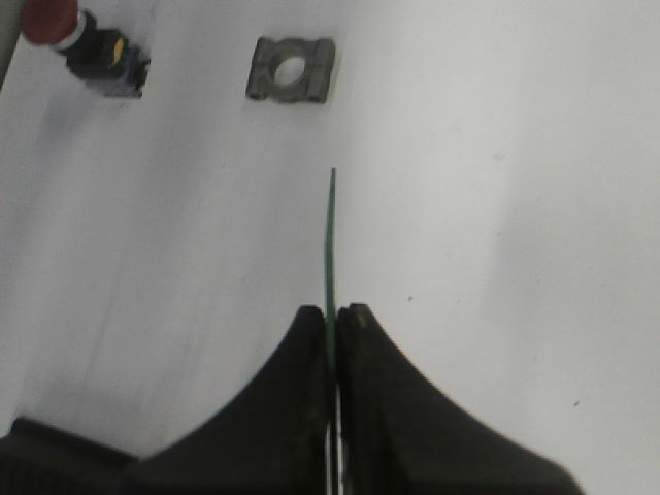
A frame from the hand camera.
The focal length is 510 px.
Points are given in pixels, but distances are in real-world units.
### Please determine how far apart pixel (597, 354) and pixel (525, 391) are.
Just about 0.038 metres.

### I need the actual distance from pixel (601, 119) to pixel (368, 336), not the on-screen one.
About 0.234 metres.

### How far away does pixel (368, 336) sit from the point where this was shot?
It's roughly 0.096 metres from the lens.

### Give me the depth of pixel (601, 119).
0.271 metres.

